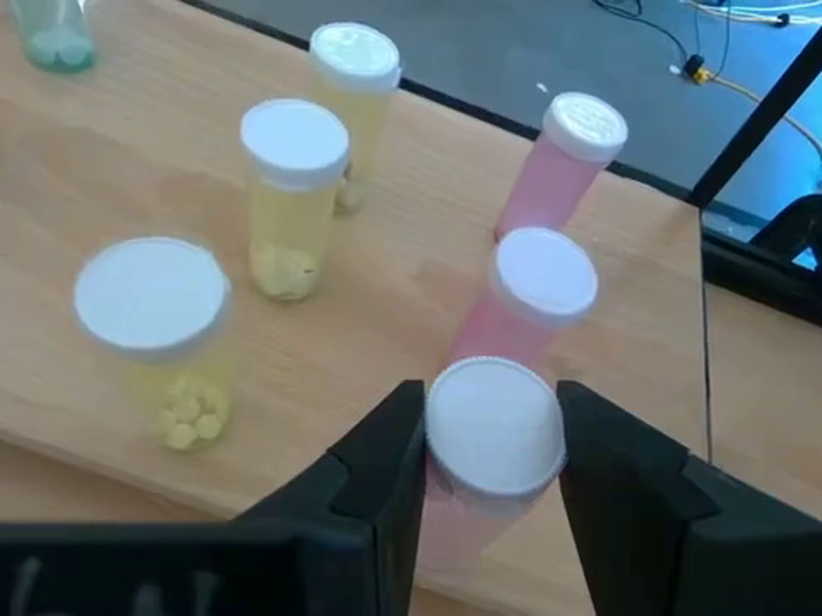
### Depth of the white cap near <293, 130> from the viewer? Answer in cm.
13.3cm.

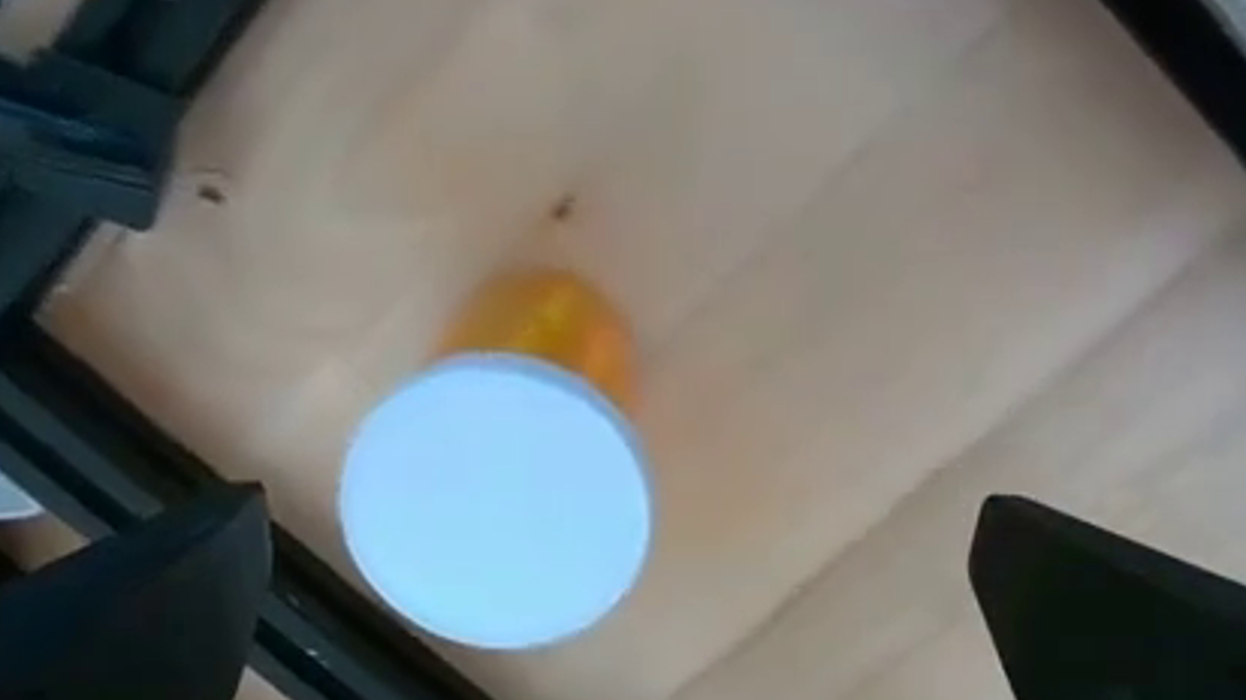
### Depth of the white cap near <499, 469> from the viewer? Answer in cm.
13.7cm.

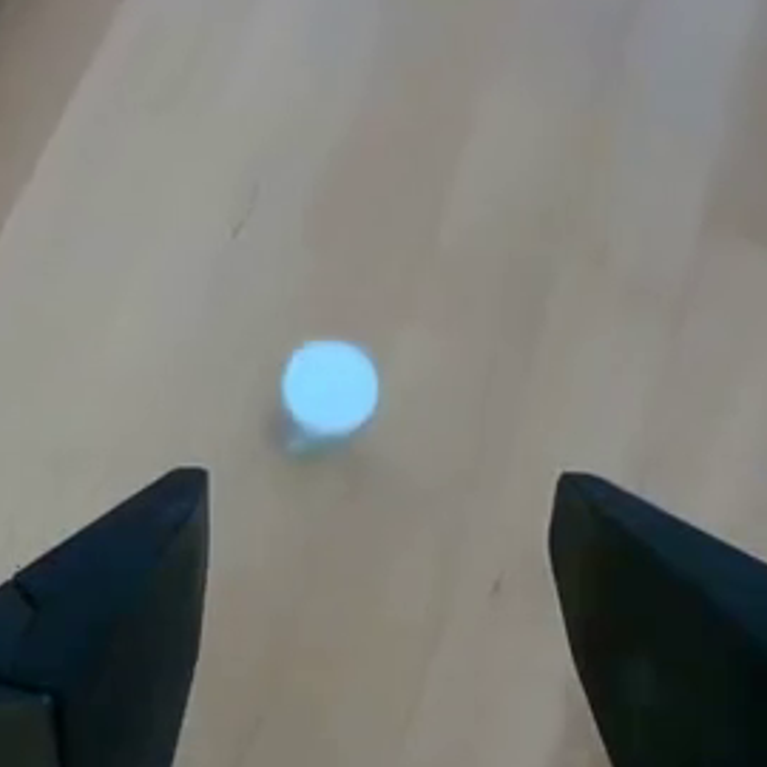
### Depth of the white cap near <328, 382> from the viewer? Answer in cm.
25.3cm.

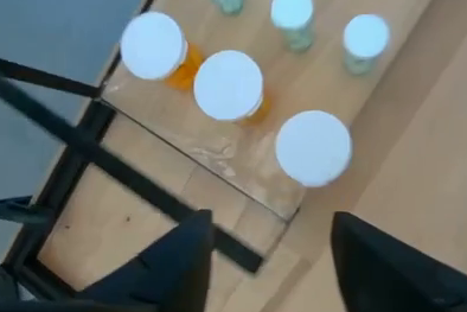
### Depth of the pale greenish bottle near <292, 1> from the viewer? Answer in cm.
24.2cm.

